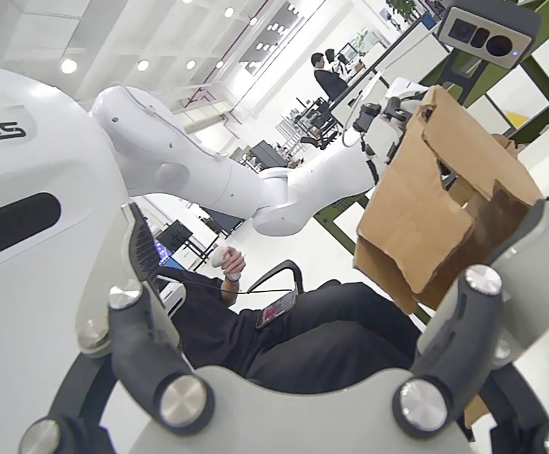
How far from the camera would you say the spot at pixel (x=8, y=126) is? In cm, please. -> Approximately 20.6 cm
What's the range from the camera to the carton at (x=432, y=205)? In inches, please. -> Approximately 4.8 in
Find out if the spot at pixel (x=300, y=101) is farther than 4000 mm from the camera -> Yes
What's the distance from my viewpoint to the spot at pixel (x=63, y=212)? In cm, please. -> Approximately 23.3 cm
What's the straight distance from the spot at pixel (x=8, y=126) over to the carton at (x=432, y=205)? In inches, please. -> Approximately 9.8 in
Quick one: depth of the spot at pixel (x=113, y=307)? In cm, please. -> Approximately 8.4 cm
